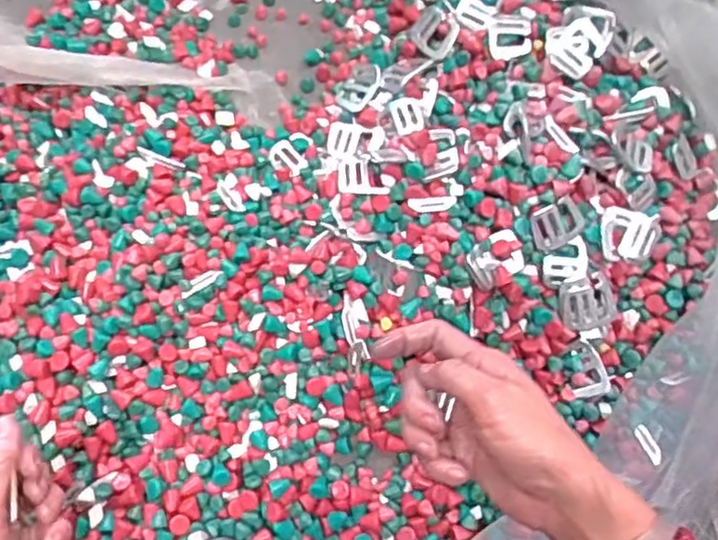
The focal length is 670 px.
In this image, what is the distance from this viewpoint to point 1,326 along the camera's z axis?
1.610 feet

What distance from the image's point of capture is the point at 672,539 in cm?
32.5

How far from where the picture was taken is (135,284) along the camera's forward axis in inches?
19.59

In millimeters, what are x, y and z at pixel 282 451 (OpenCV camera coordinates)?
(-58, 136, 499)

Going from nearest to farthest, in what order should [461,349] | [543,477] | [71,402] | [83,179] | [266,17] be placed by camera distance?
[543,477], [461,349], [71,402], [83,179], [266,17]

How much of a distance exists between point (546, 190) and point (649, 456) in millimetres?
216

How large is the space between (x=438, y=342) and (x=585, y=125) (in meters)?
0.246

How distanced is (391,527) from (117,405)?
219 mm

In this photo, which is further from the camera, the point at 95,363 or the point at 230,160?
the point at 230,160

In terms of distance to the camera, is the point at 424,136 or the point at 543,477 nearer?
the point at 543,477

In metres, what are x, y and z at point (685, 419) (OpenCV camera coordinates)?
(0.243, 0.112, 0.504)

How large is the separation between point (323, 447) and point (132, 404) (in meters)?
0.147

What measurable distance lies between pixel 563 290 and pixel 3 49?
49.2 centimetres

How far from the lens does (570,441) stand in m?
0.337

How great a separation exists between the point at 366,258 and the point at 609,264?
192 millimetres

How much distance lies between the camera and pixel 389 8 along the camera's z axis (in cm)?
60.0

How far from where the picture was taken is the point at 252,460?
49.9 centimetres

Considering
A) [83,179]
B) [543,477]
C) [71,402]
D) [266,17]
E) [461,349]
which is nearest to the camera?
[543,477]

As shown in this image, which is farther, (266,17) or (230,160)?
(266,17)

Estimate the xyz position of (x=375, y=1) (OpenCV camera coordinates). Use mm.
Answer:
(15, -246, 610)

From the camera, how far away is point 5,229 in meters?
0.536

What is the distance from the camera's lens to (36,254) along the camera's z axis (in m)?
0.515

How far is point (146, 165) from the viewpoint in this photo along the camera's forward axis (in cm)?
54.9
